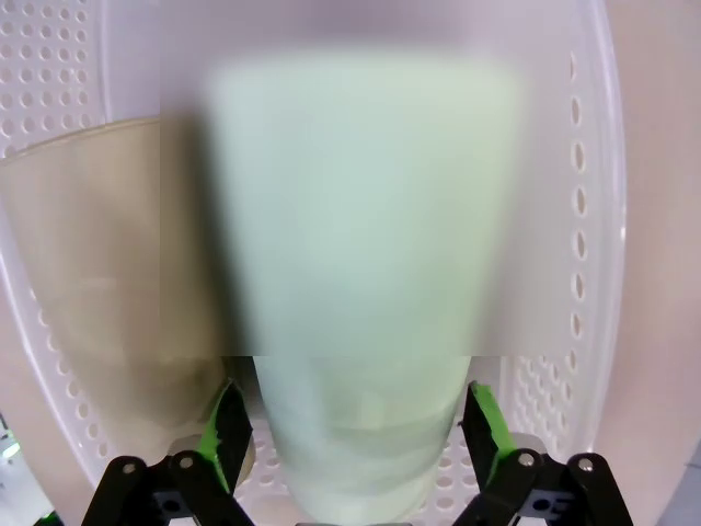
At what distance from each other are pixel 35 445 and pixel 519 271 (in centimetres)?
43.2

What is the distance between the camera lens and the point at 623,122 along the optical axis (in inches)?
5.26

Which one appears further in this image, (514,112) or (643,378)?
(643,378)

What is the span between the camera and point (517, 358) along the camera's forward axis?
6.78 inches

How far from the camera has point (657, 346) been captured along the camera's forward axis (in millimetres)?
159

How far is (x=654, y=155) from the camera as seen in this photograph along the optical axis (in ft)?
0.441

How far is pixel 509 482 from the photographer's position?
81mm

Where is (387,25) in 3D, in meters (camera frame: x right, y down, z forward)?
(0.014, -0.102, 0.138)

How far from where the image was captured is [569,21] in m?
0.125

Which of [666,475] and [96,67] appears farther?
[666,475]

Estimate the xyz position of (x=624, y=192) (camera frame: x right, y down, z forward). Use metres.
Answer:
(0.119, -0.038, 0.142)

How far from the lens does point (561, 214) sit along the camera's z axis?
15.1 cm

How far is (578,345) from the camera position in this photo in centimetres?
16.6

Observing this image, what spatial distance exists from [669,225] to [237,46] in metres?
0.213

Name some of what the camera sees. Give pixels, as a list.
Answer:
- pale mint green cup (362,219)

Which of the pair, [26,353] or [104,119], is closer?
[104,119]

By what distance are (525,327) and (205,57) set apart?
0.190 metres

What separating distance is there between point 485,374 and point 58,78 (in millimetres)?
285
